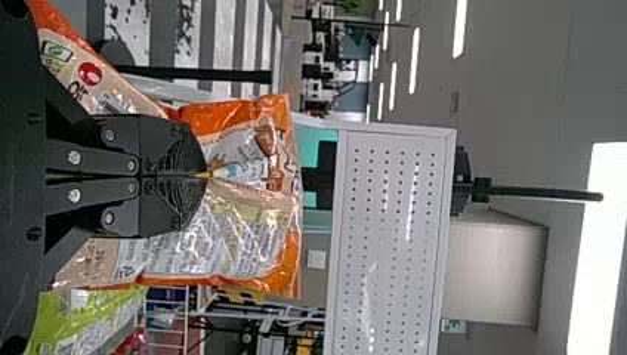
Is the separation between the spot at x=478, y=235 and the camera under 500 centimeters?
yes

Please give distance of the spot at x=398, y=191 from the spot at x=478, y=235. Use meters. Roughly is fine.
1.97 meters

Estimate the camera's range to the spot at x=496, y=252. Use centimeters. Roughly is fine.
220 centimeters

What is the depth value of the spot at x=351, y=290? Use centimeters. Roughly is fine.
55 centimeters

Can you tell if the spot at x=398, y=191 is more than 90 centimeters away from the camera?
no

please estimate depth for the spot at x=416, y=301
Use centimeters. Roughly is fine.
54 centimeters

